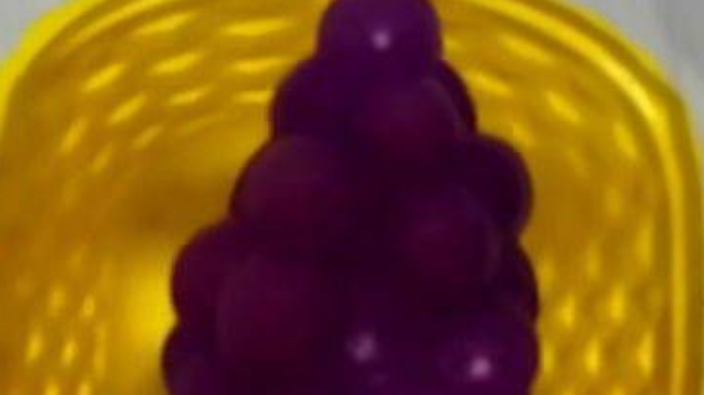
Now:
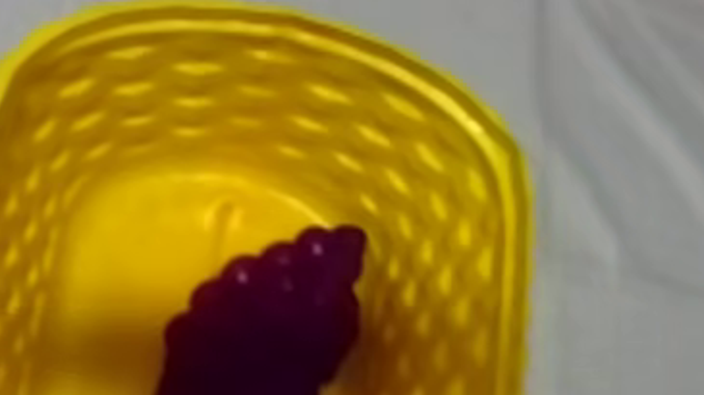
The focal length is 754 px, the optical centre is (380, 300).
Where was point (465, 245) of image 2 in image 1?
[615, 215]
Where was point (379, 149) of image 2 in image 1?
[497, 98]
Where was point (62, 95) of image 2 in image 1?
[87, 90]
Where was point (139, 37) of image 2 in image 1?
[175, 4]
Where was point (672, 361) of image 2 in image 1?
out of view
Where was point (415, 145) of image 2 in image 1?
[544, 93]
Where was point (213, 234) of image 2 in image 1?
hidden
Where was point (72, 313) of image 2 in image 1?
[146, 330]
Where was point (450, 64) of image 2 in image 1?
out of view
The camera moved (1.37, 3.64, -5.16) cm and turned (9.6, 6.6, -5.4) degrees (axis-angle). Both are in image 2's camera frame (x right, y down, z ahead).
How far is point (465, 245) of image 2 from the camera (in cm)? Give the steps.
In image 1: (615, 215)
Lens distortion: too large to triangulate
Depth by eye ≈ 27.1 cm
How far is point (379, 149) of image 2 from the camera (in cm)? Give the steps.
In image 1: (497, 98)
Lens distortion: too large to triangulate
Depth by eye ≈ 28.5 cm
